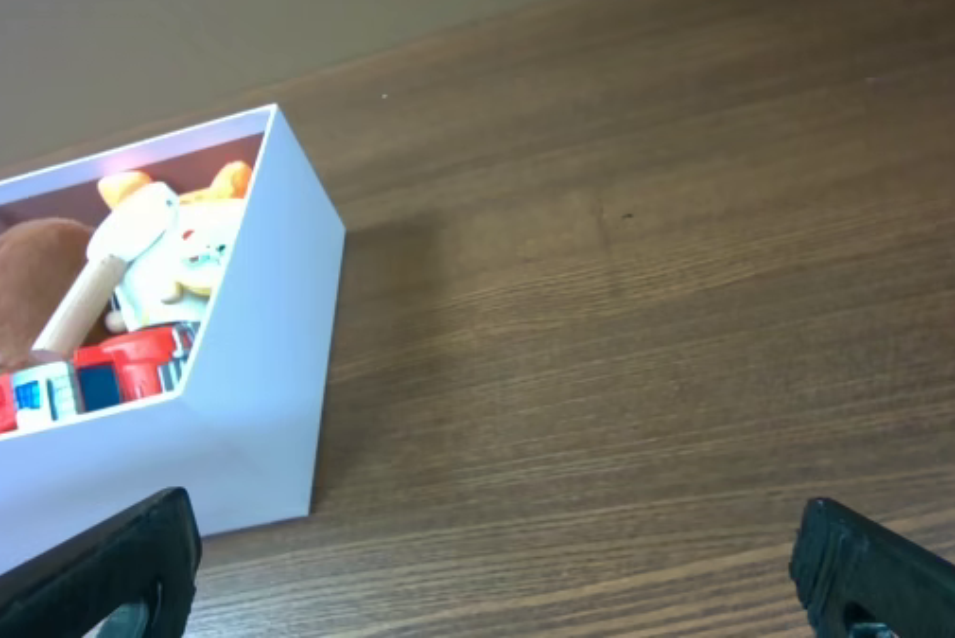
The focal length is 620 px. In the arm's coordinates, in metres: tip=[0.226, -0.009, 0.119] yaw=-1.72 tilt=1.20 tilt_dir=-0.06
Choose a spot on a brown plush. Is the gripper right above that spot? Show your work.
Brown plush: at (23, 271)
Going straight down, the gripper lands: below the picture
Offset right in the picture ≈ -0.246 m
Offset up in the picture ≈ 0.161 m
Picture right, in the arm's axes = (cos(yaw), sin(yaw)) = (cos(-1.72), sin(-1.72)) = (-0.149, -0.989)
Picture up, in the arm's axes = (-sin(yaw), cos(yaw)) = (0.989, -0.149)
Move = offset right · picture right + offset up · picture up = -0.246 · (-0.149, -0.989) + 0.161 · (0.989, -0.149) = (0.196, 0.219) m
Target = tip + move = (0.226, -0.009) + (0.196, 0.219) = (0.422, 0.210) m
Distance to move = √(0.196² + 0.219²) = 0.294 m
Lined up (within 0.02 m)? 0.294 ≥ 0.02, so no
